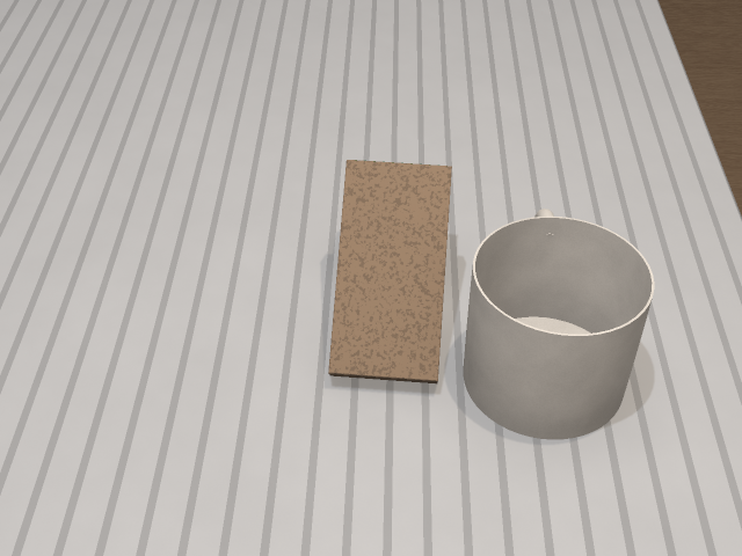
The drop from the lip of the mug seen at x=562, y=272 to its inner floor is 0.077 m.
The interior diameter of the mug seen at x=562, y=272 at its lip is 0.093 m.
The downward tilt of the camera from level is 42°.
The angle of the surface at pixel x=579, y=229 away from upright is 0°.
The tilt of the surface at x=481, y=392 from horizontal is 89°.
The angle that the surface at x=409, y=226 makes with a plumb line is 53°.
